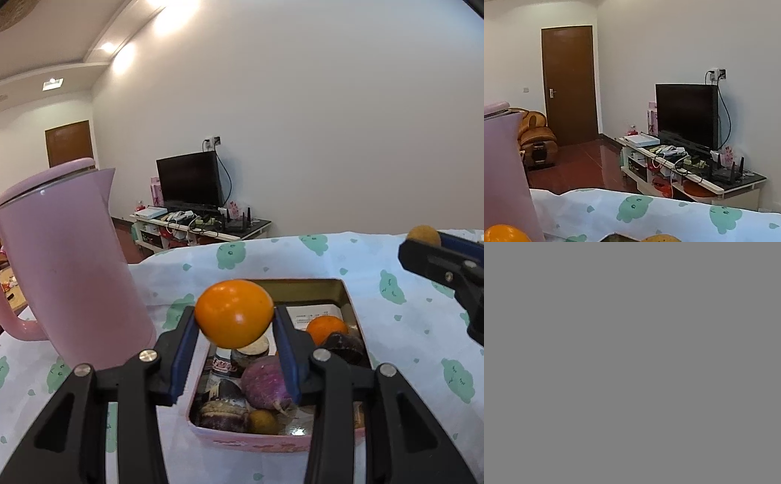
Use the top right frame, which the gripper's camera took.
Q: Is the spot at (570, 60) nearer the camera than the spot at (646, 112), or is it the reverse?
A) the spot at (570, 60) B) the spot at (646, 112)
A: B
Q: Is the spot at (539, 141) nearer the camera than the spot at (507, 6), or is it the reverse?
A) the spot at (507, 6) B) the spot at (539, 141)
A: B
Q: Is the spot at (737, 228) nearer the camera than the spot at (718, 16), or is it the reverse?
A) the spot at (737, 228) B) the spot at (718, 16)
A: A
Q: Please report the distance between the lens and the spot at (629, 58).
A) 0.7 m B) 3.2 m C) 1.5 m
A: B
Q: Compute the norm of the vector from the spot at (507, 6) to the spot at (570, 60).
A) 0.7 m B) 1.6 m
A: B
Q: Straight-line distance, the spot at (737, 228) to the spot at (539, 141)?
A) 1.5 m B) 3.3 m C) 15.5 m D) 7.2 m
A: B
